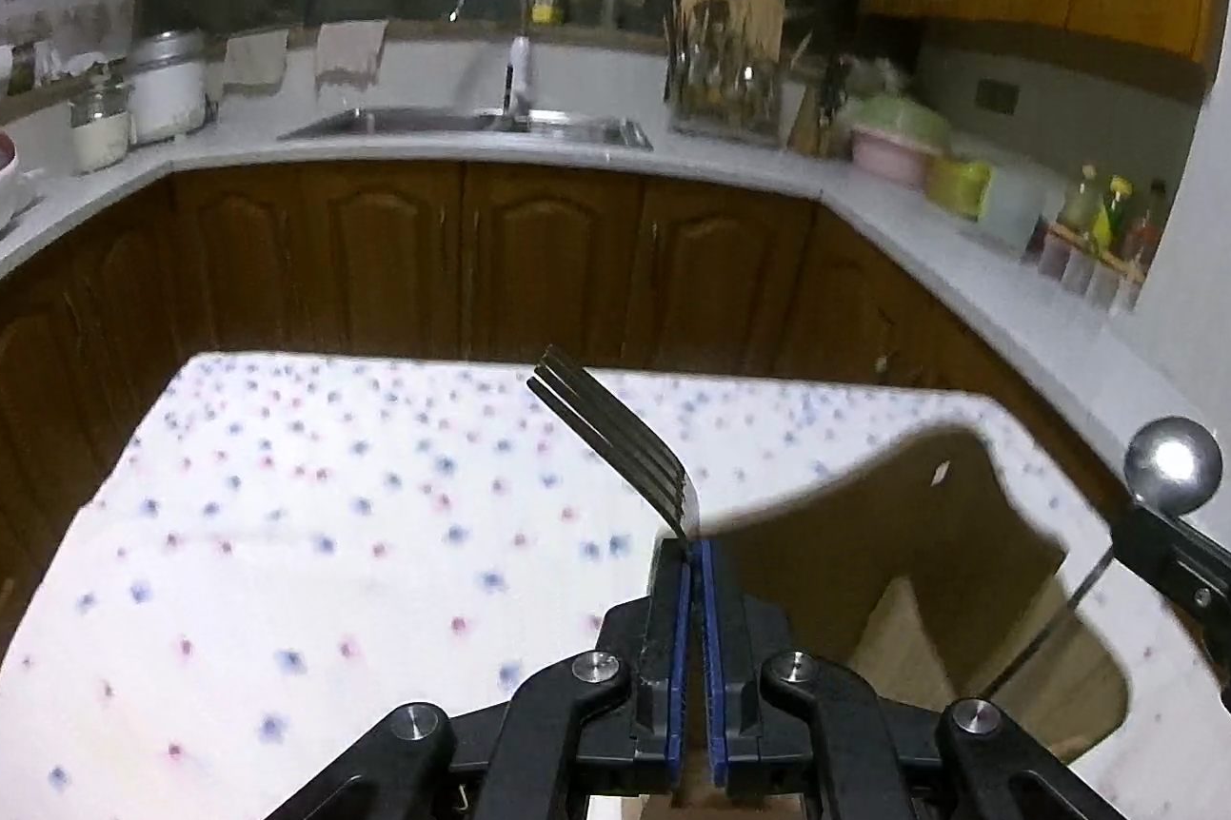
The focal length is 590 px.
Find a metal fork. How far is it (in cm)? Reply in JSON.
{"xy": [598, 417], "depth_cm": 11.5}
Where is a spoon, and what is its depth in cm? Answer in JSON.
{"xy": [1174, 463], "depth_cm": 13.0}
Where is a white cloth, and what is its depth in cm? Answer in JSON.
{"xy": [348, 48], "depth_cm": 117.5}
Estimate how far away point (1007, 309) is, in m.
0.681
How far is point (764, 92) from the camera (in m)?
1.314
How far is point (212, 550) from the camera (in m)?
0.246
